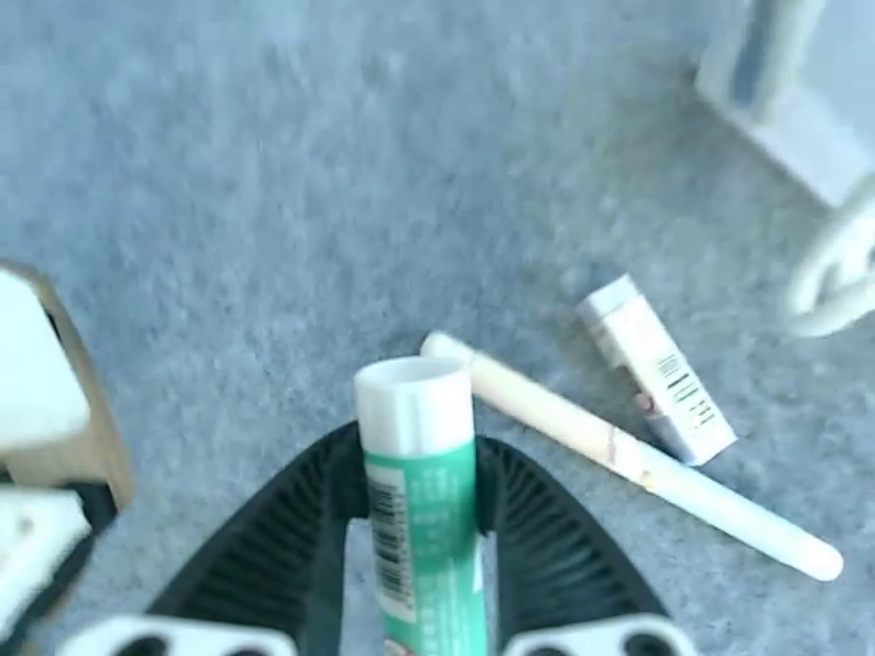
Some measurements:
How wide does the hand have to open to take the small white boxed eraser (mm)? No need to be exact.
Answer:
Something like 17 millimetres.
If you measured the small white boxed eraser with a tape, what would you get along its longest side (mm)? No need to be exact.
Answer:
59 millimetres, roughly.
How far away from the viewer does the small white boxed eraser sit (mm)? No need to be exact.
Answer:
Estimated at 183 millimetres.
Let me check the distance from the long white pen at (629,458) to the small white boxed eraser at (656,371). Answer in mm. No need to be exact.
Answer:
Around 27 millimetres, point to point.
